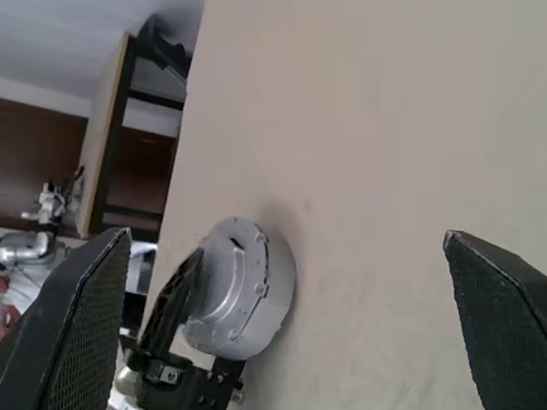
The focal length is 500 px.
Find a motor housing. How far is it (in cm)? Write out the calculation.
Pixel: (240, 285)
Opposite edges: (227, 358), (252, 221)
Apparent span = √((252 - 227)² + (358 - 221)²) = 139 px
True span ≈ 8.7 cm
Depth = focal length × true span / apparent span = 500 × 8.7 / 139 = 31.3 cm
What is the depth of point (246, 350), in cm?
30.6
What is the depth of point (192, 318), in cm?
31.4
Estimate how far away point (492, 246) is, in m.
0.092
